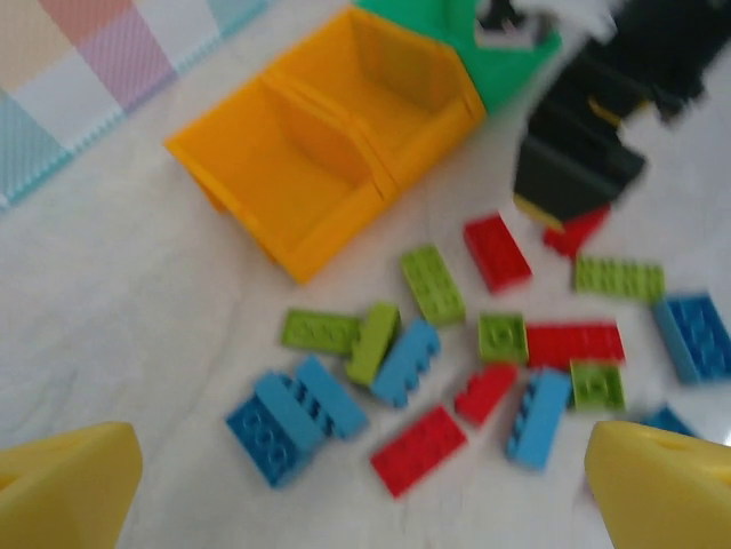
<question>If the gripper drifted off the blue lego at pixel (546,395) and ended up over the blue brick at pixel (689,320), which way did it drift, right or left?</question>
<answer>right</answer>
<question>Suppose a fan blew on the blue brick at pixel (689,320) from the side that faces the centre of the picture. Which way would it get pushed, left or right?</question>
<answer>right</answer>
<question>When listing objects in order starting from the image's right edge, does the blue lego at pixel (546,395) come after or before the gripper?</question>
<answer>before</answer>
